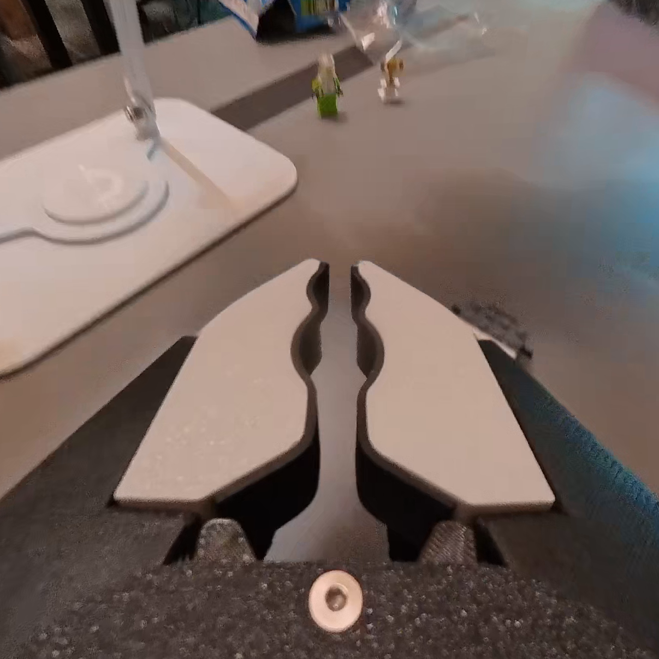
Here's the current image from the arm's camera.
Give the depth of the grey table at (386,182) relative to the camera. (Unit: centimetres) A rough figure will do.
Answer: 30 cm
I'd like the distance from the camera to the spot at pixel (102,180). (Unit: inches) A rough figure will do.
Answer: 11 in
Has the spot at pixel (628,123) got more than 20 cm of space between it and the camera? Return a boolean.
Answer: True
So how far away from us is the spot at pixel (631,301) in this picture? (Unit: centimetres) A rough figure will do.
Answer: 24 cm
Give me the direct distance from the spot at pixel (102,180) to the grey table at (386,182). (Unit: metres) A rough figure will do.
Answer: 0.19 m
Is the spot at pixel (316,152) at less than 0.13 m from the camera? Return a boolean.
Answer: False
